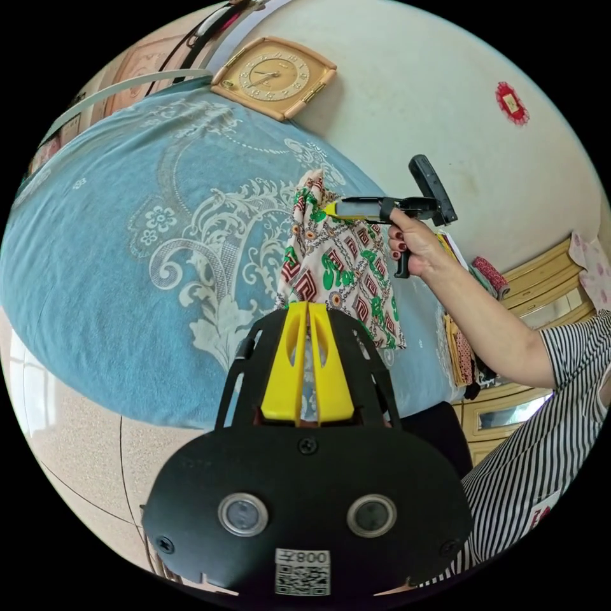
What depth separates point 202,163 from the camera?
225mm

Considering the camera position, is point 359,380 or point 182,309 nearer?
point 359,380

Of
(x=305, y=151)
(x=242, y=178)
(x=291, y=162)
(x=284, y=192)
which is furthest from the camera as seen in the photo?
(x=305, y=151)

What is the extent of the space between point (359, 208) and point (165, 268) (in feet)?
0.945

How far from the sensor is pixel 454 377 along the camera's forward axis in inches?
25.47

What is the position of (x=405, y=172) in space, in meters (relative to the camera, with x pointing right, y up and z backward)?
(0.554, 0.774, -0.736)

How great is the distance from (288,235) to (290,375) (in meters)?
0.267

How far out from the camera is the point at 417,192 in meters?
0.828

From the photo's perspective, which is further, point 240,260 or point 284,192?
point 284,192

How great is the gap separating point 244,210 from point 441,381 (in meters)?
0.793

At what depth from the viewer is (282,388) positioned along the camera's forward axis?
2.75 inches

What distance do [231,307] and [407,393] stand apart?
0.427 metres

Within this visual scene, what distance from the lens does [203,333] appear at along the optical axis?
0.536 ft

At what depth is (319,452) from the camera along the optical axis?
0.045 m

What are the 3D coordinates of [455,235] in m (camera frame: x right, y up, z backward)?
(1.155, 0.575, -1.029)

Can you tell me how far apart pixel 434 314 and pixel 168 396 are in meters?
0.928

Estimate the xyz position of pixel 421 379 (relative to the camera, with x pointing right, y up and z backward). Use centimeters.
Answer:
(32.7, -19.7, -42.7)

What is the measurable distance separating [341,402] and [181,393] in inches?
5.97

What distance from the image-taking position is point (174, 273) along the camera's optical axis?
163 millimetres

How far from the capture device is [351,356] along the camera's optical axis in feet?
0.277

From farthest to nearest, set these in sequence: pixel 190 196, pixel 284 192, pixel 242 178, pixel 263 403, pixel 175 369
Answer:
pixel 284 192 > pixel 242 178 > pixel 190 196 > pixel 175 369 > pixel 263 403

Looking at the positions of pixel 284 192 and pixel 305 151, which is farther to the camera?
pixel 305 151

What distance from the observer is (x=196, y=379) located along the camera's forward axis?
142mm
